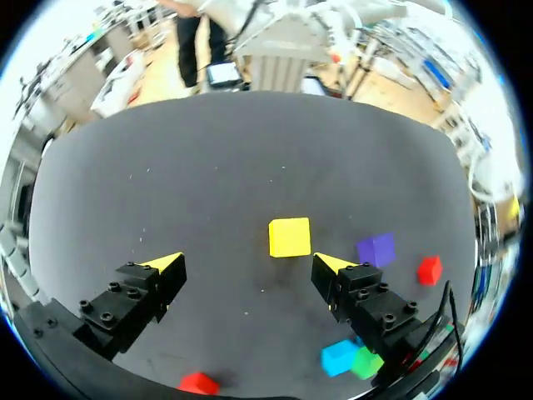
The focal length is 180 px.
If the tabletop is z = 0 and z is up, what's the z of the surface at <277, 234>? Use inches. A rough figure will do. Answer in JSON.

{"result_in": 1}

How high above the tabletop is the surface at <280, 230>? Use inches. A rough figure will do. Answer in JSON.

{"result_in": 1}

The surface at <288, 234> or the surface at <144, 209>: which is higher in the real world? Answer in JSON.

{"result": "surface at <288, 234>"}

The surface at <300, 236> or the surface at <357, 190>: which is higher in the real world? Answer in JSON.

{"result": "surface at <300, 236>"}

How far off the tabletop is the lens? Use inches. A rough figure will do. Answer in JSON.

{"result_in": 7}

